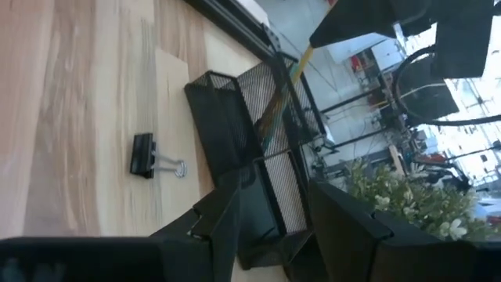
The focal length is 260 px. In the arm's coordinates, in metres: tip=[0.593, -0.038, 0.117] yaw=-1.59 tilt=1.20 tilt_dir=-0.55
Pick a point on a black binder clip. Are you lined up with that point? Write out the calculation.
Black binder clip: at (144, 153)
Spot straight below the gripper: (117, 229)
Offset right in the picture ≈ -0.001 m
Offset up in the picture ≈ 0.057 m
Picture right, in the arm's axes = (cos(yaw), sin(yaw)) = (cos(-1.59), sin(-1.59)) = (-0.019, -1.000)
Picture up, in the arm's axes = (-sin(yaw), cos(yaw)) = (1.000, -0.019)
Move = offset right * picture right + offset up * picture up = -0.001 * (-0.019, -1.000) + 0.057 * (1.000, -0.019) = (0.057, 0.000) m
Target = tip + move = (0.593, -0.038) + (0.057, 0.000) = (0.650, -0.038) m
Distance to move = sqrt(0.057^2 + 0.000^2) = 0.057 m
Lined up (within 0.02 m)? 0.057 >= 0.02, so no
